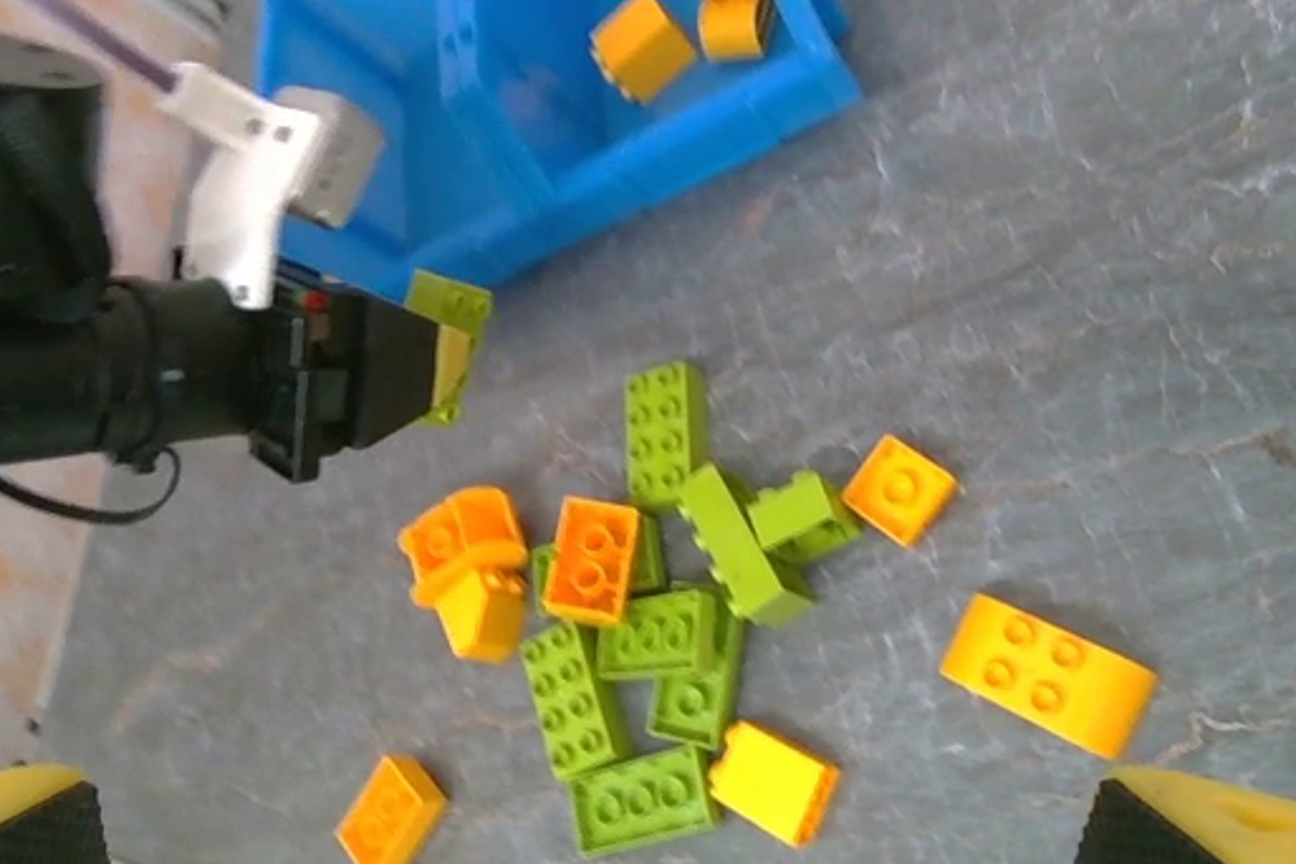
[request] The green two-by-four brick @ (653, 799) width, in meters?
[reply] It measures about 0.03 meters.
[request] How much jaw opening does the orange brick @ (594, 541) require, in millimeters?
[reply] It's about 34 millimeters across.
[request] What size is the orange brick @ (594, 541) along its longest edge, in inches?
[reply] Roughly 2 inches at its longest.
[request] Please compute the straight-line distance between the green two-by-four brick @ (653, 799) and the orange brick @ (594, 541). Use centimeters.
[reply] roughly 11 centimeters
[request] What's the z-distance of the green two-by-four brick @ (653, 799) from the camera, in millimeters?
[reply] Estimated at 400 millimeters.
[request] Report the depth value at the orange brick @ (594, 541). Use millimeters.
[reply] It's 426 millimeters away.
